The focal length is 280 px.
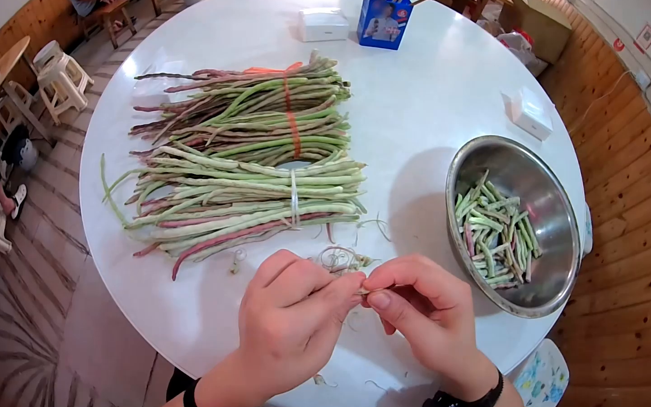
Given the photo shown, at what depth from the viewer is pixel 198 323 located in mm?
303

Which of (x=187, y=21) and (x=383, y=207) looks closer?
(x=383, y=207)

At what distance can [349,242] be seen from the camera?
365 mm

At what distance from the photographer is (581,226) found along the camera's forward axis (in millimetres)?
430

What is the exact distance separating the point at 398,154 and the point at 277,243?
234 millimetres

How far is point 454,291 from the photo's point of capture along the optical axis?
0.188 m

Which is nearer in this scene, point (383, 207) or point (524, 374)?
point (383, 207)

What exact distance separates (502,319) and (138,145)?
0.658 metres

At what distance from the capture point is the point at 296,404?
0.890 ft

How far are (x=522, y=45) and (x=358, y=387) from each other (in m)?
2.079

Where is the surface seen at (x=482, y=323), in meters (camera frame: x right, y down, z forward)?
(0.226, 0.171, 0.327)

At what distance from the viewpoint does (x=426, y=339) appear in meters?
0.184

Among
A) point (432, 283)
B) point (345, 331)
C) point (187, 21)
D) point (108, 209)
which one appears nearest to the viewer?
point (432, 283)

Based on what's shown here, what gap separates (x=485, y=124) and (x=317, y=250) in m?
0.437

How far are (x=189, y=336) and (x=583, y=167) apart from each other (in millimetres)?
1728

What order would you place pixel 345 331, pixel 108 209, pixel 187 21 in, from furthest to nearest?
pixel 187 21, pixel 108 209, pixel 345 331

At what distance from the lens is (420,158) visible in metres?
0.435

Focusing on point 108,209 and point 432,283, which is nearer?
point 432,283

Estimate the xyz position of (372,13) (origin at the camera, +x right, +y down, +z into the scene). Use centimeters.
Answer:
(9.5, -40.1, 47.9)

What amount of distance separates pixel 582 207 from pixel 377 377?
604mm

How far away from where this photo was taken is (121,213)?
1.137 ft

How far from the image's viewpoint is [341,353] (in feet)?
0.997

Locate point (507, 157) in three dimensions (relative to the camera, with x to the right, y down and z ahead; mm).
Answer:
(291, -78, 375)
